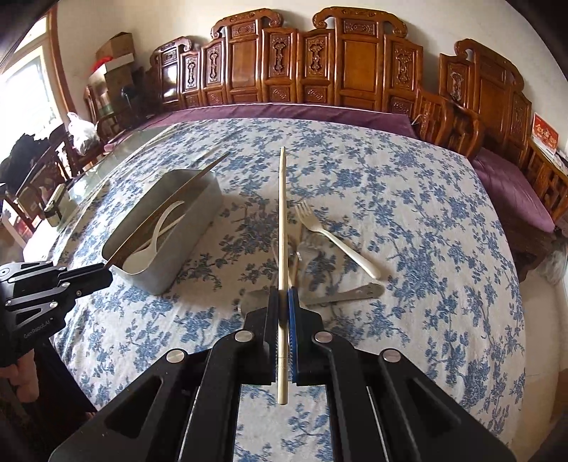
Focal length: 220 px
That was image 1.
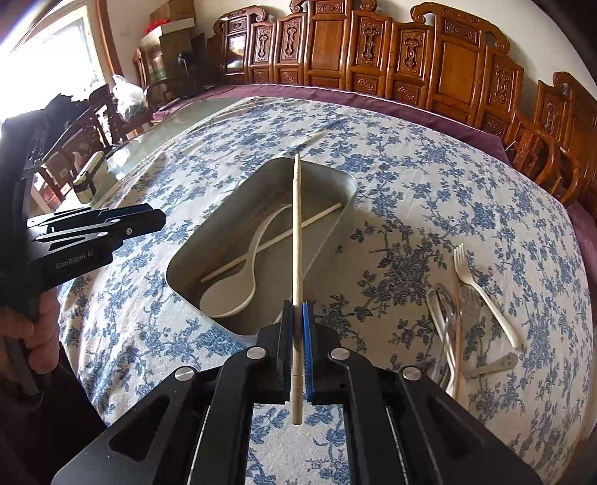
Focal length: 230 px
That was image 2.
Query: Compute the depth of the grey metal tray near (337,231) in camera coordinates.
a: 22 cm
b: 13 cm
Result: a: 22 cm
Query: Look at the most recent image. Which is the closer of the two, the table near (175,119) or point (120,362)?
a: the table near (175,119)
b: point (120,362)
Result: b: point (120,362)
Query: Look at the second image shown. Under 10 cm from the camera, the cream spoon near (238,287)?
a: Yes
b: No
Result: b: No
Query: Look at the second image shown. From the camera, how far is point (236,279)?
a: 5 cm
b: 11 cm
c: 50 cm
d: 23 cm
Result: d: 23 cm
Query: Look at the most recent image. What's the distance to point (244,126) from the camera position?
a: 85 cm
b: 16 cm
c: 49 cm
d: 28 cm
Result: c: 49 cm
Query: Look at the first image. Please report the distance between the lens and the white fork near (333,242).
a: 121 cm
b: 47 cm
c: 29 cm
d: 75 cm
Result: c: 29 cm
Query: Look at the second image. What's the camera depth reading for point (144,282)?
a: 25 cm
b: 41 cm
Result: a: 25 cm
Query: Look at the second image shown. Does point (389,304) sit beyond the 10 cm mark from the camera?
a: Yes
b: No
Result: a: Yes
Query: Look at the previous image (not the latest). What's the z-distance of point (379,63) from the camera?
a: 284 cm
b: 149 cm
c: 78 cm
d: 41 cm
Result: c: 78 cm
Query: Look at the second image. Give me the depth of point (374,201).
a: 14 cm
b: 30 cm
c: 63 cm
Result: b: 30 cm
